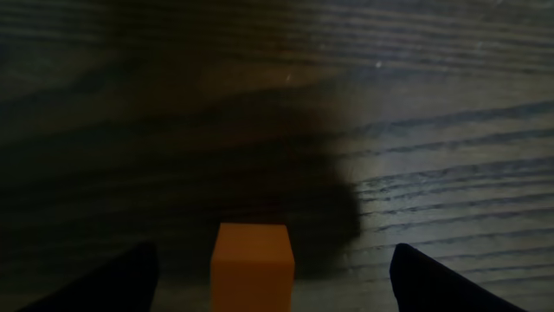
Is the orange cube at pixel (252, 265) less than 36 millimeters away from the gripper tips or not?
Yep.
